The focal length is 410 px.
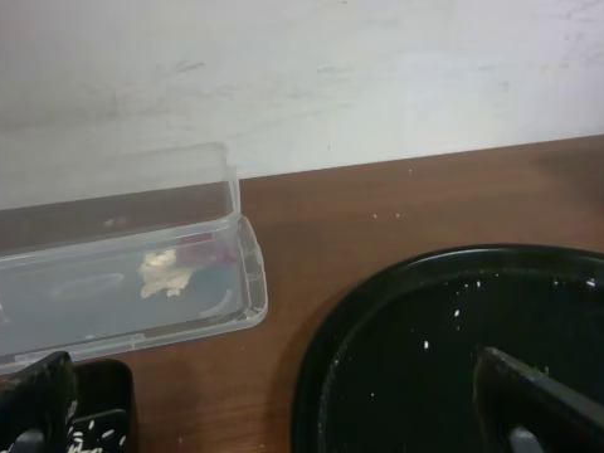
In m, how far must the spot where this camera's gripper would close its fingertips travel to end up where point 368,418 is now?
0.199

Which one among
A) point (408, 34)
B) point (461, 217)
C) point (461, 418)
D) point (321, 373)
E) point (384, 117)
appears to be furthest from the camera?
point (384, 117)

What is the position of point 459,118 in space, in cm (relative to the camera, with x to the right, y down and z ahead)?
(23.8, -16.3, 63.2)

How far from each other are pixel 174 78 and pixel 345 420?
1.530ft

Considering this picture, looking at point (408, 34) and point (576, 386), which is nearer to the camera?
point (576, 386)

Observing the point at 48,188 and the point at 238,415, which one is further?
the point at 48,188

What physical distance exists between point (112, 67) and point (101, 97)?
4.4cm

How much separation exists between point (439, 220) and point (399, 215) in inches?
1.80

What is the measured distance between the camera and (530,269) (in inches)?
15.17

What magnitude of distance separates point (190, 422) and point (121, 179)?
16.57 inches

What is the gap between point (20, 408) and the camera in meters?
0.072

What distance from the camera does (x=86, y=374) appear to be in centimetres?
26.9

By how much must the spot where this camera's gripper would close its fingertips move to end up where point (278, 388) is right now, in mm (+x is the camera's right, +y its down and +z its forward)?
(-10, 82, 198)

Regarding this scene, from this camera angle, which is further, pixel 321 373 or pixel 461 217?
pixel 461 217

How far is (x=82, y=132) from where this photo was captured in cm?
54.7

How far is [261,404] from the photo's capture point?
282mm

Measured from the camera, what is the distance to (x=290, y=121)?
1.940ft

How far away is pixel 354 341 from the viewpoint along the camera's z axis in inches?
12.69

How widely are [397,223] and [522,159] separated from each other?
276 mm

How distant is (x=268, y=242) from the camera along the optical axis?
18.18 inches

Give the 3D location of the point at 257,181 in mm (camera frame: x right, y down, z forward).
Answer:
(-67, -67, 607)

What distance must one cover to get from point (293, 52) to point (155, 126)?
216mm

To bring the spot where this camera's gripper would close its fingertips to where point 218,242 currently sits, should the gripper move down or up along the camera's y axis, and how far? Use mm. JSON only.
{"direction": "up", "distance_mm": 22}

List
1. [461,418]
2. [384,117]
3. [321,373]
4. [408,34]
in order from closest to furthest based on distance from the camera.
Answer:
[461,418] → [321,373] → [408,34] → [384,117]

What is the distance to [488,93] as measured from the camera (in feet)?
2.039

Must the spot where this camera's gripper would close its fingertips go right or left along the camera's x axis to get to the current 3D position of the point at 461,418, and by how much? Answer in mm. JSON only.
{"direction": "right", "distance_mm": 108}

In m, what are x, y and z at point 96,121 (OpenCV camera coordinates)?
(-0.282, -0.144, 0.542)
